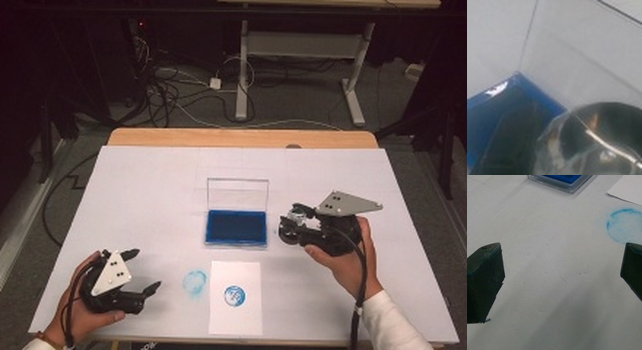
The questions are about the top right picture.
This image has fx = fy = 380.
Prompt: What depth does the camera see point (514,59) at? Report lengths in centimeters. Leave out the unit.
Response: 35.6

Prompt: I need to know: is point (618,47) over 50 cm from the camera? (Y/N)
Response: N

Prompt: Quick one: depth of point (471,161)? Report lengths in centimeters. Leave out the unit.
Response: 24.7

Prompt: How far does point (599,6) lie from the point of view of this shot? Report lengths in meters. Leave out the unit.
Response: 0.254

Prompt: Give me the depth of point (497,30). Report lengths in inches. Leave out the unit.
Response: 15.5

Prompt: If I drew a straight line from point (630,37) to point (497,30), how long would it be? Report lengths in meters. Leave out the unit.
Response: 0.188

